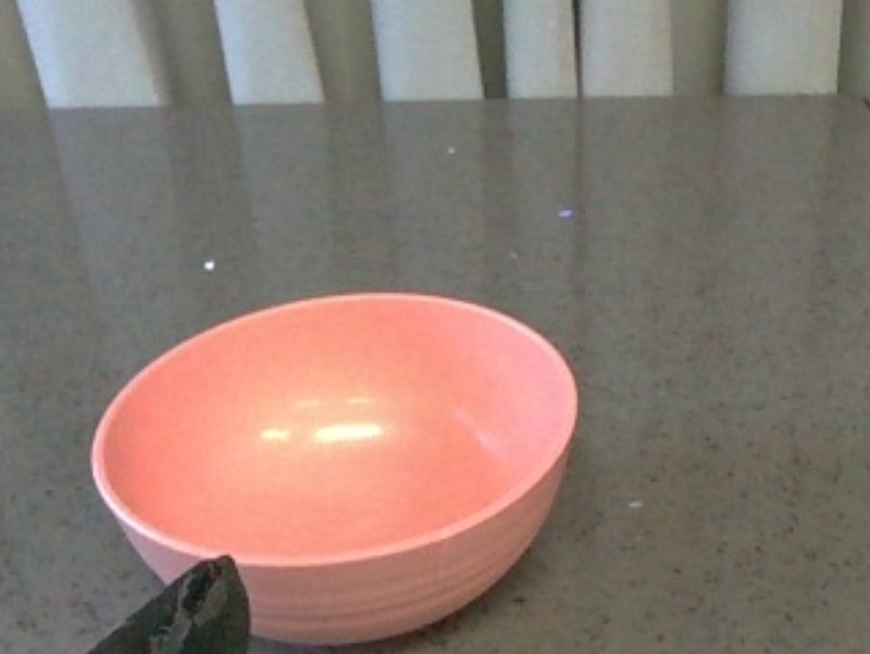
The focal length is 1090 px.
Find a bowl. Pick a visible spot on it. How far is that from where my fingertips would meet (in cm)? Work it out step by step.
Where the fingertips would meet: at (650, 580), depth: about 10.0 cm
Bowl: at (365, 447), depth: about 37.7 cm
Forward = object depth - fingertip depth = 37.7 - 10.0 = 27.7 cm
Right of the fingertips: about -7.7 cm
Down from the fingertips: about 1.6 cm
Distance = sqrt(forward^2 + right^2 + down^2) = sqrt(27.7^2 + (-7.7)^2 + 1.6^2) = 28.8 cm
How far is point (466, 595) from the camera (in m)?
0.287
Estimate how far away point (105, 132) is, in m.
0.664
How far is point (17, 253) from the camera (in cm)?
53.0
